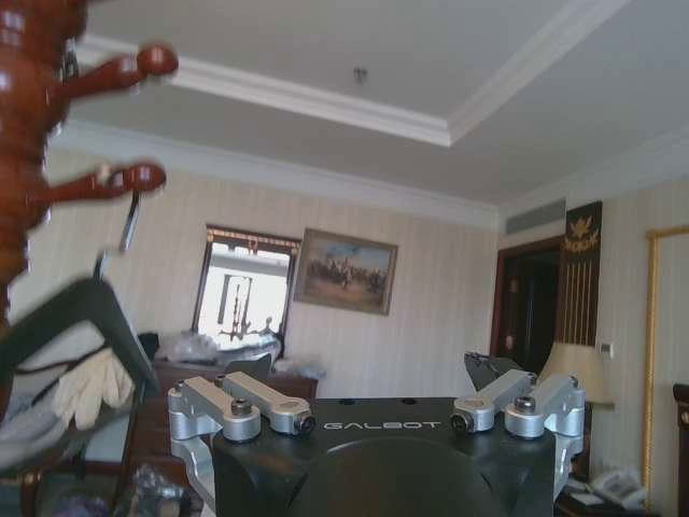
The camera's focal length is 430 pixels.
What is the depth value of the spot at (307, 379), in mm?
2940 millimeters.
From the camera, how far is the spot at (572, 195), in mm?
3065 millimeters.
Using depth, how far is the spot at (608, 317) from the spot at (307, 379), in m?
1.970 meters.
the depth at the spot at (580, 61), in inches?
72.1 inches.
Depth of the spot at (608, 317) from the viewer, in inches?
101.6 inches.
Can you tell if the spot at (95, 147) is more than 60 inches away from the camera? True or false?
True.
